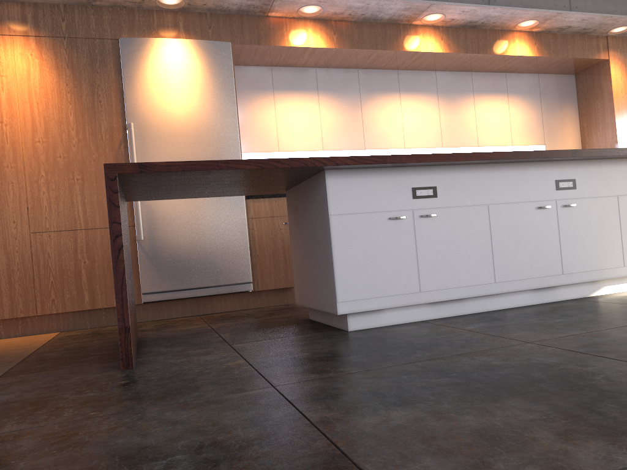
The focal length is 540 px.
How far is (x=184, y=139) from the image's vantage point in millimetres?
4733

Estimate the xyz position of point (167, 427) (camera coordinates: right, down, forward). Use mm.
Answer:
(-483, 517, 1550)

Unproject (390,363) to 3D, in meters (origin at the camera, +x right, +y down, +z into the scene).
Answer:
(0.21, 0.46, 2.12)

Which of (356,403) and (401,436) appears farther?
(356,403)

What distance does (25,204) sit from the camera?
14.4ft

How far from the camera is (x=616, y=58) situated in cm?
647

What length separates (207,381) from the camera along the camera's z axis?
2100 mm

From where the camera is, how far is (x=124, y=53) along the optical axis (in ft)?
15.2

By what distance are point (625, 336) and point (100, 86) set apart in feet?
14.2

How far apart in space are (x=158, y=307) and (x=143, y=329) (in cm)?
66

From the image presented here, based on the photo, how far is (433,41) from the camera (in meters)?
5.67

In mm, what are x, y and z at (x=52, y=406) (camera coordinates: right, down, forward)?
(-1008, 567, 1923)

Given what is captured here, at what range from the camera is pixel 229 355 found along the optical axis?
264 cm

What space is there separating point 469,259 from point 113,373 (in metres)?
2.05

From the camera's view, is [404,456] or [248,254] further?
[248,254]

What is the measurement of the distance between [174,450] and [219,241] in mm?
3559

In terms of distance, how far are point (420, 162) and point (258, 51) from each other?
285 cm

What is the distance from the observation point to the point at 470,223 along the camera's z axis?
3.28m

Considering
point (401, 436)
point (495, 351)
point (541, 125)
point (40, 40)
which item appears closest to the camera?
point (401, 436)

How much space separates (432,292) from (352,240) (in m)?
0.58

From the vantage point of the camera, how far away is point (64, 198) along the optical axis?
4.47m

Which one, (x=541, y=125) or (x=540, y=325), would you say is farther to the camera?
(x=541, y=125)

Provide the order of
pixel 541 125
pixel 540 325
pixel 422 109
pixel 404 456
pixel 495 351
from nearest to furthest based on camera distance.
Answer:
pixel 404 456 → pixel 495 351 → pixel 540 325 → pixel 422 109 → pixel 541 125
